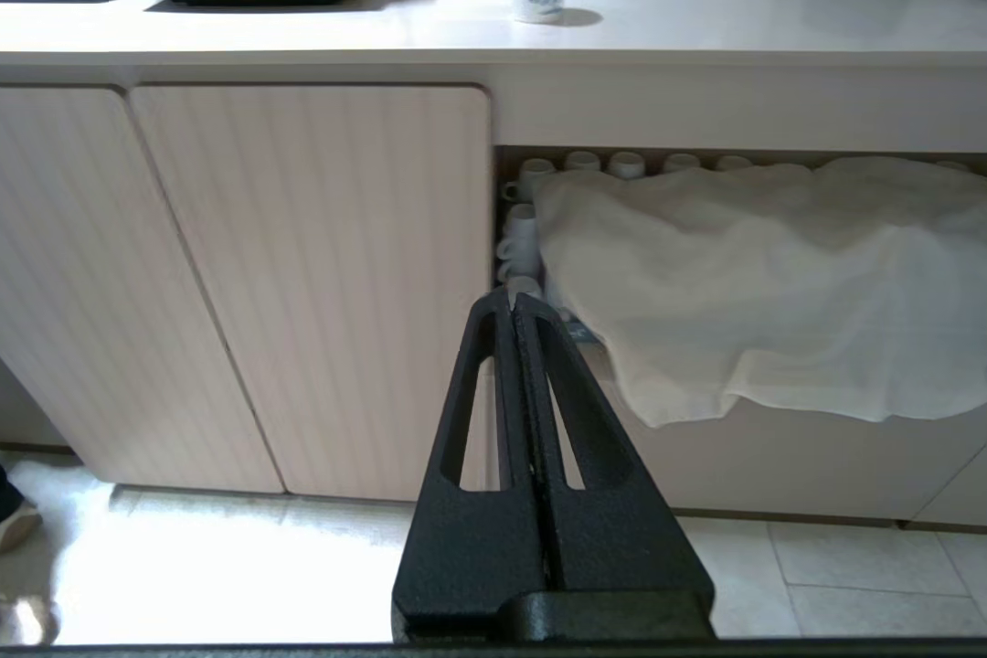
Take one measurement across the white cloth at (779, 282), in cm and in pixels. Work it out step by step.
Actual size ≈ 38.3 cm
Edge pixels: (777, 165), (783, 408)
Apparent size = √((783 - 777)² + (408 - 165)²) = 243 px
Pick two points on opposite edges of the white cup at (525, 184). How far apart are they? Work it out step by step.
Actual size ≈ 9.1 cm
Edge pixels: (510, 201), (548, 159)
Apparent size = √((548 - 510)² + (201 - 159)²) = 57 px
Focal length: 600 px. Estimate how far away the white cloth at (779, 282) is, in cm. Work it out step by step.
Distance from the camera = focal length · actual size / apparent size = 600 · 38.3 / 243 = 94.6 cm
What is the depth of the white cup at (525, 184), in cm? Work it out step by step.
Distance from the camera = focal length · actual size / apparent size = 600 · 9.1 / 57 = 95.8 cm
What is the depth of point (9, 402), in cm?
124.8
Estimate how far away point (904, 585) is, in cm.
107.2
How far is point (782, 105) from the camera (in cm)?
61.1
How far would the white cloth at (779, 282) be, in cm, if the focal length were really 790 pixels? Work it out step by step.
Distance from the camera = focal length · actual size / apparent size = 790 · 38.3 / 243 = 124.5 cm
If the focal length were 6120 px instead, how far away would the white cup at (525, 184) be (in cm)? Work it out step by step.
Distance from the camera = focal length · actual size / apparent size = 6120 · 9.1 / 57 = 977.1 cm
